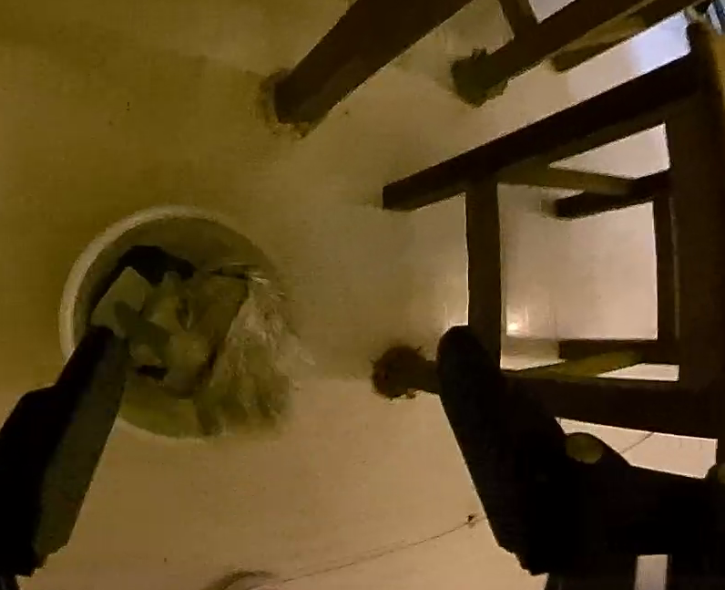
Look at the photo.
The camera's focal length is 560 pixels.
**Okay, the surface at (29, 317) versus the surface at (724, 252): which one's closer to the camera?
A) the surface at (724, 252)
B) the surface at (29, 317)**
A

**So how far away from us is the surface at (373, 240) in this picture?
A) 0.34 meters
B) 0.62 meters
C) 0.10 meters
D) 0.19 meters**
B

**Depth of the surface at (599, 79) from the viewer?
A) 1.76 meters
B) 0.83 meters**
B

